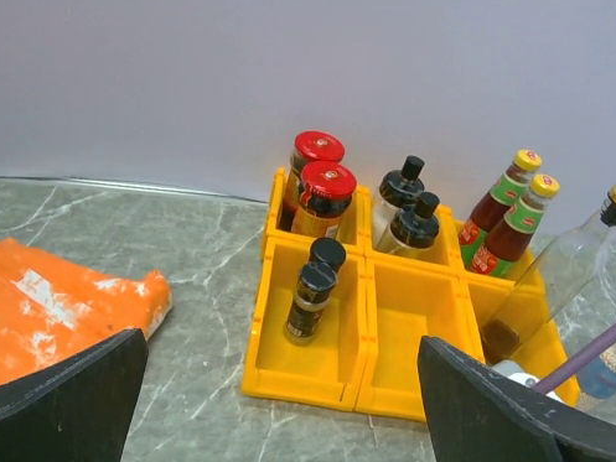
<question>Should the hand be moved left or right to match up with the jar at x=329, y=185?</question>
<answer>Right.</answer>
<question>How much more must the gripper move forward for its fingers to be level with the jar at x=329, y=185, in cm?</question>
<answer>36.5 cm.</answer>
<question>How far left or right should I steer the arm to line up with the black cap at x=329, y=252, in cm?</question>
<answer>Right by 3.3 cm.</answer>
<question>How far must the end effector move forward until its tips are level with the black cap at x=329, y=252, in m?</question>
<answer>0.289 m.</answer>
